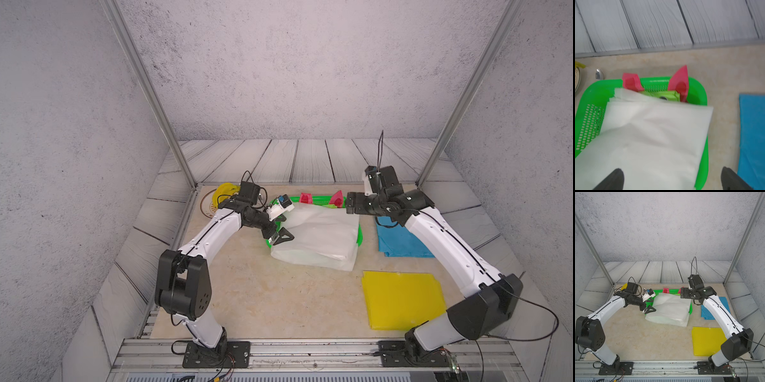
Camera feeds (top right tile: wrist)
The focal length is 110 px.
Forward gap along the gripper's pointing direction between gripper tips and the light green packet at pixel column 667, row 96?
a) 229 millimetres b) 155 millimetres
a) 229 millimetres
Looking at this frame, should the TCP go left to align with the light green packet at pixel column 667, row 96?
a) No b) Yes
b) Yes
